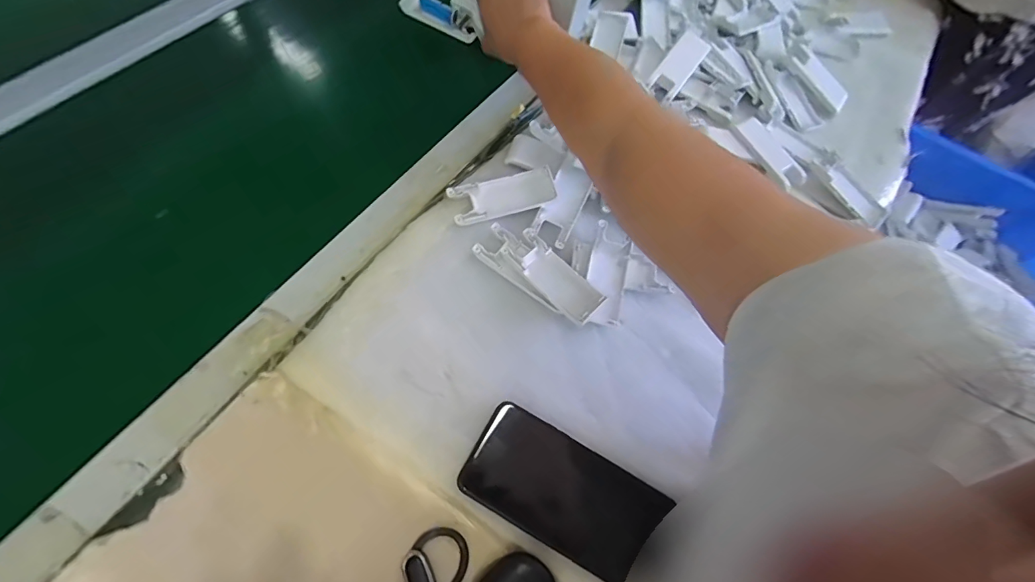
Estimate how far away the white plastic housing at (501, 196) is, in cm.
44.5
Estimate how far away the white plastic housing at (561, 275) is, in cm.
41.9
